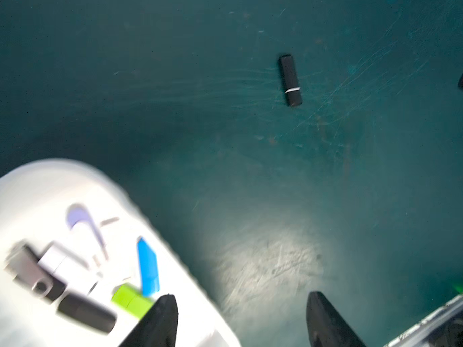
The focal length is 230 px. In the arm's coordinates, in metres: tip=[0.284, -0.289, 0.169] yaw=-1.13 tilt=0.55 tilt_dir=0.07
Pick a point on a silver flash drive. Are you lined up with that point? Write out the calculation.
Silver flash drive: pixel (22, 259)
Going straight down, the gripper lands at: (213, 215)
Gap right in the picture: about -0.176 m
Gap up in the picture: about -0.030 m
Picture right, in the arm's axes = (cos(yaw), sin(yaw)) = (cos(-1.13), sin(-1.13)) = (0.427, -0.904)
Picture up, in the arm's axes = (-sin(yaw), cos(yaw)) = (0.904, 0.427)
Move = gap right * picture right + gap up * picture up = -0.176 * (0.427, -0.904) + (-0.030) * (0.904, 0.427) = (-0.102, 0.146) m
Goal = tip + move = (0.284, -0.289) + (-0.102, 0.146) = (0.182, -0.143) m
Distance to move = sqrt((-0.102)^2 + 0.146^2) = 0.178 m
Lined up (within 0.02 m)? 0.178 >= 0.02, so no
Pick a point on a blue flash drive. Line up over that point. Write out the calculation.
Blue flash drive: pixel (147, 261)
Going straight down, the gripper lands at: (213, 215)
Gap right in the picture: about -0.066 m
Gap up in the picture: about -0.040 m
Picture right, in the arm's axes = (cos(yaw), sin(yaw)) = (cos(-1.13), sin(-1.13)) = (0.427, -0.904)
Picture up, in the arm's axes = (-sin(yaw), cos(yaw)) = (0.904, 0.427)
Move = gap right * picture right + gap up * picture up = -0.066 * (0.427, -0.904) + (-0.040) * (0.904, 0.427) = (-0.064, 0.043) m
Goal = tip + move = (0.284, -0.289) + (-0.064, 0.043) = (0.220, -0.246) m
Distance to move = sqrt((-0.064)^2 + 0.043^2) = 0.077 m
Lined up before the move (within 0.02 m)? 0.077 >= 0.02, so no
